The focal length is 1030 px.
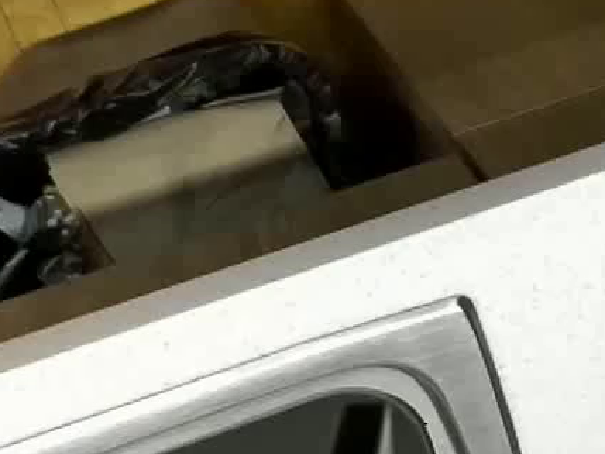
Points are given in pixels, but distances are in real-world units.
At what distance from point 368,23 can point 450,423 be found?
23.54 inches

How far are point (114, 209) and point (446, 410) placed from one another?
0.454 m

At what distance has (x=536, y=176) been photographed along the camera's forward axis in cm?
56.5

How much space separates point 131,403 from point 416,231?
0.579 feet

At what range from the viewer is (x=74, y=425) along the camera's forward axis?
0.566 m

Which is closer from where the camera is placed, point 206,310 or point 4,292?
point 206,310

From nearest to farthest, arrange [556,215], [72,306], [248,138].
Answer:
[556,215] < [72,306] < [248,138]

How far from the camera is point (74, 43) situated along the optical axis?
1.290 meters

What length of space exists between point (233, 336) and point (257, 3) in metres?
0.832

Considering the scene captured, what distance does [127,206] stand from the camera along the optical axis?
947 mm

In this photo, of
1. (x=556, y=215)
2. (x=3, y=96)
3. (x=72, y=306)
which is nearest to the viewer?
(x=556, y=215)

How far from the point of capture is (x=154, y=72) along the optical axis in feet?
3.052

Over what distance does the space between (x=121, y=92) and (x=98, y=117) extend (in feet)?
0.096

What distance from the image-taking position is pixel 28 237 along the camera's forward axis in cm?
94.5

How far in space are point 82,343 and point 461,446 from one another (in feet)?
0.713

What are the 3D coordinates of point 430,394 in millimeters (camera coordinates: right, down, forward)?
(72, 94, 575)

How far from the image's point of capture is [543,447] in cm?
60.2

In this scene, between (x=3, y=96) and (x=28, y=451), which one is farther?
(x=3, y=96)

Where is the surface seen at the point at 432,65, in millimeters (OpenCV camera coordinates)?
(114, -140, 911)

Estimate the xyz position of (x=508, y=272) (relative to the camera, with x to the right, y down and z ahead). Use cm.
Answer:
(11.2, 2.4, 55.6)

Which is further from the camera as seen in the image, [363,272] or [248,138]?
[248,138]

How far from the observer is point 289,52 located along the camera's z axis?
915mm

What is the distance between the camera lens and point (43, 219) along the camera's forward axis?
0.944 m
